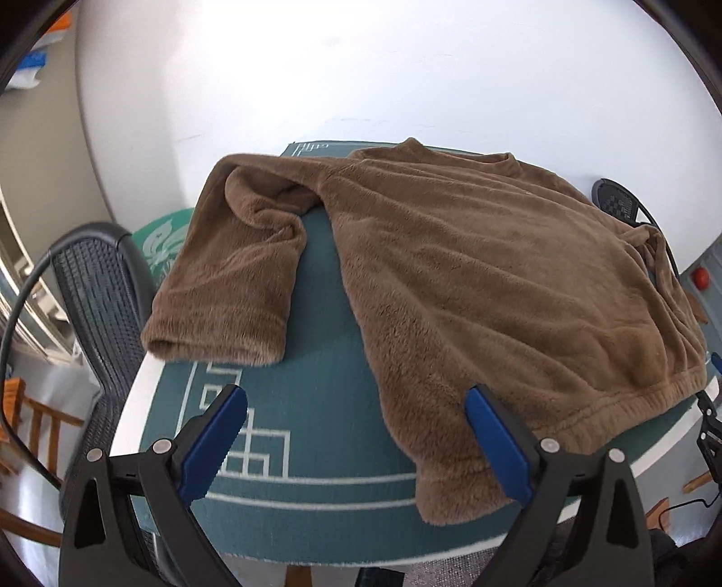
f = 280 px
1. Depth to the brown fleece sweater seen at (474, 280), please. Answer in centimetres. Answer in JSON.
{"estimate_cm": 21}
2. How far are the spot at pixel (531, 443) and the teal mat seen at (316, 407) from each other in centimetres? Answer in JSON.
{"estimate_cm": 12}
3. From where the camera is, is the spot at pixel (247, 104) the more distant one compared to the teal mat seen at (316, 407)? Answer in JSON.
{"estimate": true}
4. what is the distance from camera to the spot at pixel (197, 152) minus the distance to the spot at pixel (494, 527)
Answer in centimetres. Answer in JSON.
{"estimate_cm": 52}
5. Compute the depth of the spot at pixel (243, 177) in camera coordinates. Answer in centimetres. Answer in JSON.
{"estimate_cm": 28}
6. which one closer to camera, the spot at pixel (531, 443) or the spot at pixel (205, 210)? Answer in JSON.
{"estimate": "spot at pixel (531, 443)"}
